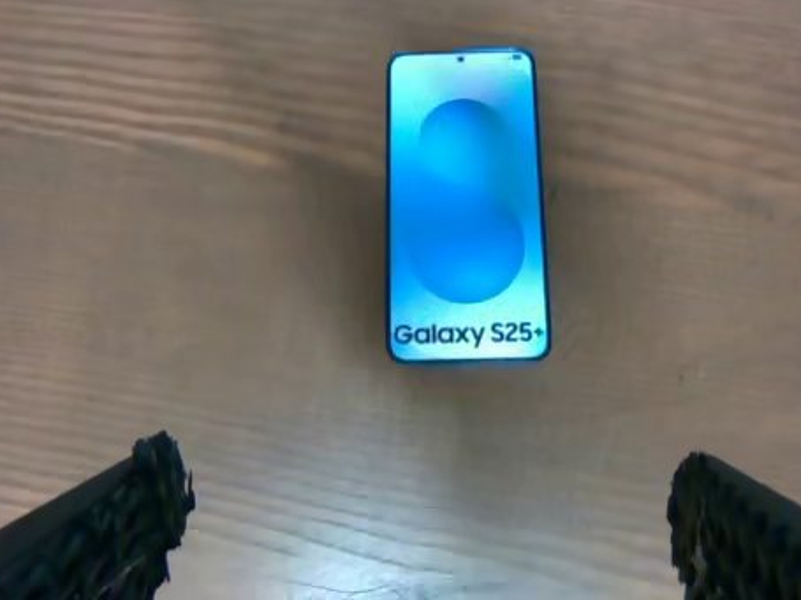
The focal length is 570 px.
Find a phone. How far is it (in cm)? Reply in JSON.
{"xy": [465, 215], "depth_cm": 27.0}
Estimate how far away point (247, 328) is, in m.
0.270
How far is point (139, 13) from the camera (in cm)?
30.3
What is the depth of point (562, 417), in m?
0.260
